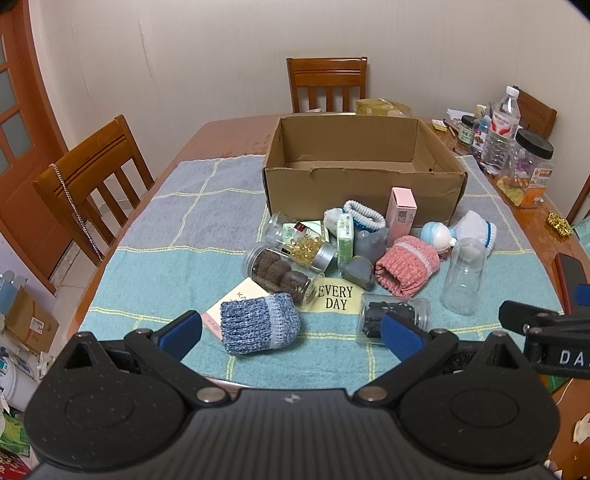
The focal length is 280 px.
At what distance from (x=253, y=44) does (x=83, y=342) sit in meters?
1.449

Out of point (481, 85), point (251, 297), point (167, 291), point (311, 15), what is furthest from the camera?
point (481, 85)

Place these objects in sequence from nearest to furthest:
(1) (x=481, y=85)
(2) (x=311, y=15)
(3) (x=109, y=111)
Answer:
(2) (x=311, y=15)
(1) (x=481, y=85)
(3) (x=109, y=111)

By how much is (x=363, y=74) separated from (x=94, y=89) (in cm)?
160.9

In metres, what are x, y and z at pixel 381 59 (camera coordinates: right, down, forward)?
(0.447, -0.939, 1.082)

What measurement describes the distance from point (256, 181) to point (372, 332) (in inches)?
14.83

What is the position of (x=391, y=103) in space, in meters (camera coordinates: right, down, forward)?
(0.261, -0.380, 0.617)

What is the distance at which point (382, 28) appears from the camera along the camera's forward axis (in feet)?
3.143

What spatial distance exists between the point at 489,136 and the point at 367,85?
915mm

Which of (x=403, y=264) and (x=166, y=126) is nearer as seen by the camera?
(x=403, y=264)

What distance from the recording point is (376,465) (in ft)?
0.121

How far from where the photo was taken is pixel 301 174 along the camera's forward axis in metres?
0.352

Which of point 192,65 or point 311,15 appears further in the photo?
point 192,65

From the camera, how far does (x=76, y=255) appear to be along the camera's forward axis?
1.557 metres

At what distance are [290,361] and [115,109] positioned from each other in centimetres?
180.4

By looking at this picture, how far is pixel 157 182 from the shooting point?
58.9 cm

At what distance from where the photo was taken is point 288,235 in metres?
0.344

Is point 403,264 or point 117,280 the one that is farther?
point 117,280

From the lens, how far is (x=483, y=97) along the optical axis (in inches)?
43.04

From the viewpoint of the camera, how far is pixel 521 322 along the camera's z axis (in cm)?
11.7

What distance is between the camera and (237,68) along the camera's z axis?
1171 mm

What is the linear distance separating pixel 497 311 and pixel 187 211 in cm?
53.2

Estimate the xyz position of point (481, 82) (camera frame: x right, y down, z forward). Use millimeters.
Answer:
(1040, -911, 1036)
